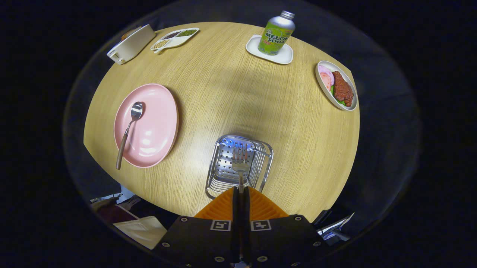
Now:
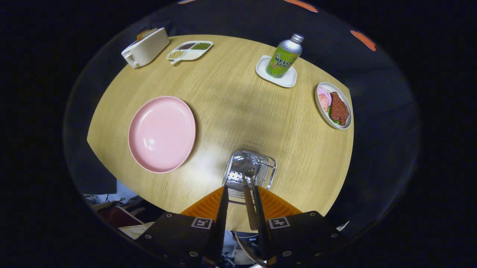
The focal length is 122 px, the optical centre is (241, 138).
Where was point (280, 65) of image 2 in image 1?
[273, 41]
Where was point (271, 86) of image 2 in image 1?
[265, 63]
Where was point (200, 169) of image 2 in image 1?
[187, 159]
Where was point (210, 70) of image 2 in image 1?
[195, 52]
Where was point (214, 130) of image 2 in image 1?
[200, 113]
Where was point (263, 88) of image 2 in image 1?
[255, 66]
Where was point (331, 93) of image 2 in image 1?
[333, 73]
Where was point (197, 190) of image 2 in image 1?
[187, 183]
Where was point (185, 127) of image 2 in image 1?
[168, 113]
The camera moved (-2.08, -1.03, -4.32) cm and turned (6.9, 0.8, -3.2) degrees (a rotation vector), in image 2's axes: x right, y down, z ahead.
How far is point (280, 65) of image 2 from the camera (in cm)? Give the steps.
Match in image 1: (273, 41)
Lens distortion: too large to triangulate
Depth by eye ≈ 25.3 cm
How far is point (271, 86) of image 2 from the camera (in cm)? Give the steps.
Match in image 1: (265, 63)
Lens distortion: too large to triangulate
Depth by eye ≈ 32.1 cm
